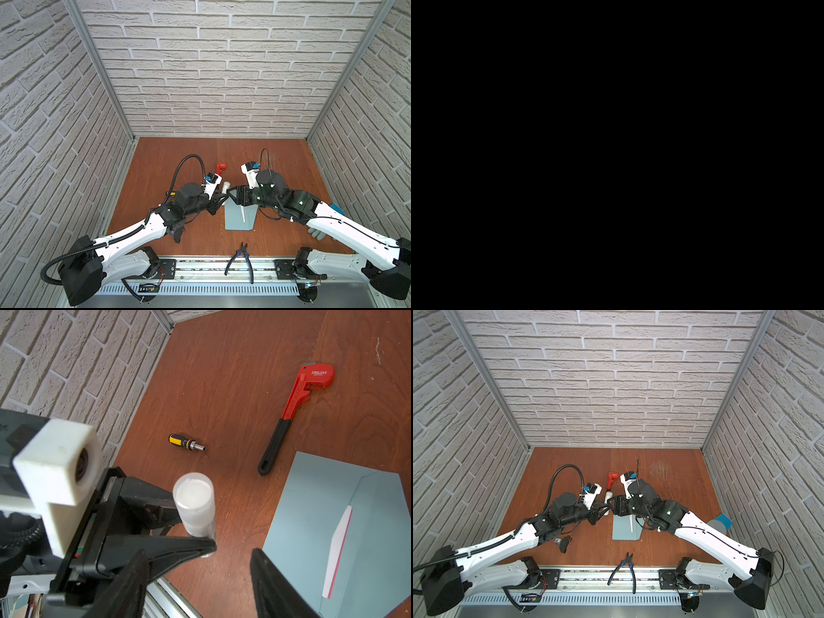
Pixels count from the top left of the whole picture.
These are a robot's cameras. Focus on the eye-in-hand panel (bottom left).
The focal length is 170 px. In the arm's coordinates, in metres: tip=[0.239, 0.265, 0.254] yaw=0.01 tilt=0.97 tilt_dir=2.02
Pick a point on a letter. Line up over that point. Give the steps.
Letter: pixel (337, 555)
Spot straight below the gripper: (274, 540)
Error right in the picture ~ 0.083 m
Error up in the picture ~ -0.017 m
Picture right, in the arm's axes = (cos(yaw), sin(yaw)) = (cos(0.01), sin(0.01)) = (1.000, 0.010)
Picture up, in the arm's axes = (-sin(yaw), cos(yaw)) = (-0.010, 1.000)
Move = error right * picture right + error up * picture up = 0.083 * (1.000, 0.010) + (-0.017) * (-0.010, 1.000) = (0.083, -0.016) m
Goal = tip + move = (0.239, 0.265) + (0.083, -0.016) = (0.322, 0.249) m
Distance to move = sqrt(0.083**2 + (-0.016)**2) = 0.085 m
Lined up already (within 0.02 m)? 0.085 >= 0.02, so no
